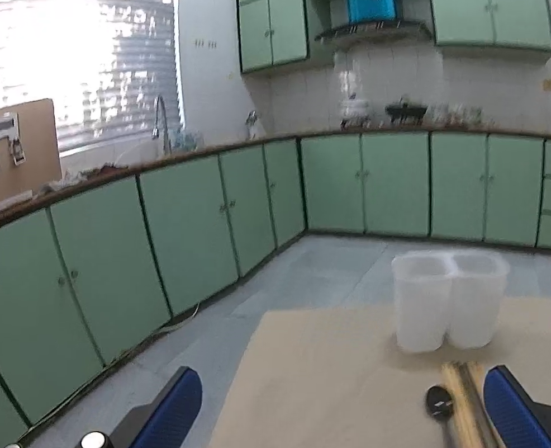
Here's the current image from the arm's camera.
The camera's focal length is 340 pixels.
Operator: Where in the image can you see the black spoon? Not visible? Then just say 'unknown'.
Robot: (445, 427)
